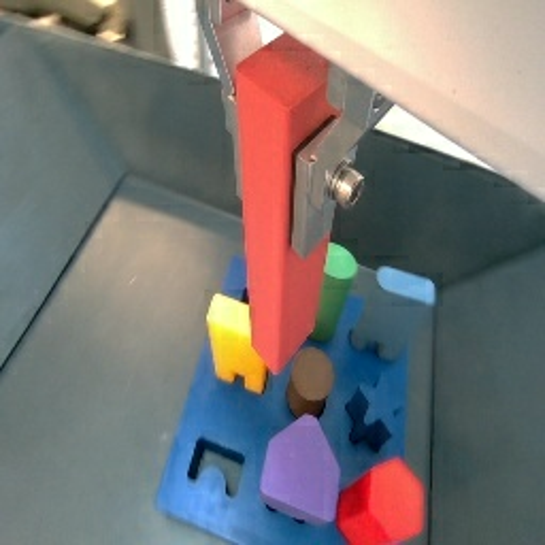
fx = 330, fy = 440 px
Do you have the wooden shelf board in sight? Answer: no
which one is more distant pixel column 420, row 520 or pixel column 43, row 120
Reply in plain English. Answer: That's pixel column 43, row 120.
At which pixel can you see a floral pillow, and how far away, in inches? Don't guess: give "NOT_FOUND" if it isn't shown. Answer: NOT_FOUND
How far away does the bar at column 273, row 235 sit from the point where this was shot? Reply in plain English. Don't guess: give "NOT_FOUND" if it isn't shown. Answer: Approximately 5.6 in.
How far does the board at column 213, row 416 lie from the point of view of this shot? Reply in plain English. Don't guess: give "NOT_FOUND" if it isn't shown. Answer: Somewhere near 13.6 in.
